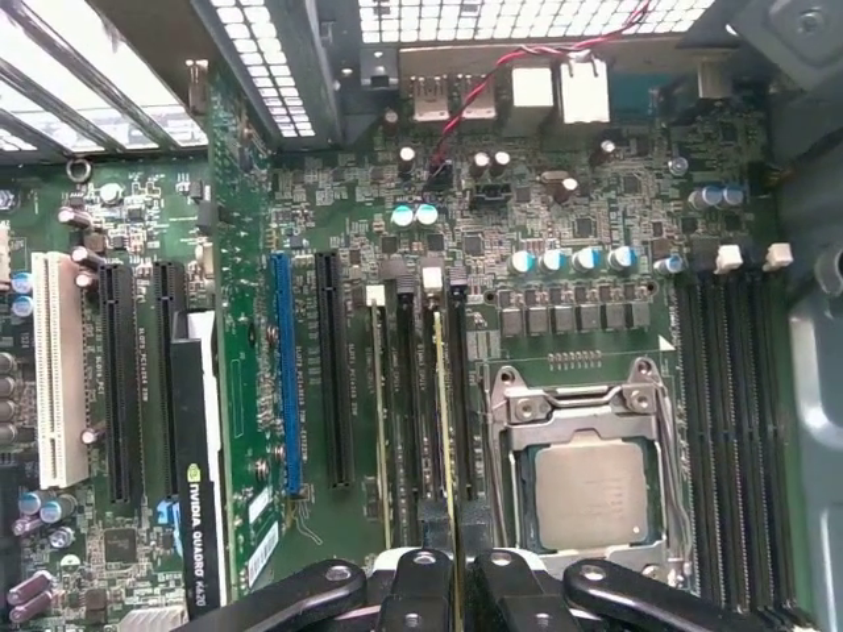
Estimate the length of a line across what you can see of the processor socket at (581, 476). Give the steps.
Real size ≈ 7.5 cm
Endpoints: (490, 481), (679, 471)
Size in the image = √((679 − 490)² + (481 − 471)²) = 189 px
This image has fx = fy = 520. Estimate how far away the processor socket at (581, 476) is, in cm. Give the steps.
Depth = focal length × real size ÷ size in the image = 520 × 7.5 ÷ 189 = 20.6 cm
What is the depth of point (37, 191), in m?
0.203
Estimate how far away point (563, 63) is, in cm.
18.4
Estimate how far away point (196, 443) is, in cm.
13.4
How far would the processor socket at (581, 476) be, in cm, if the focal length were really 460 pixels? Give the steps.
Depth = focal length × real size ÷ size in the image = 460 × 7.5 ÷ 189 = 18.3 cm
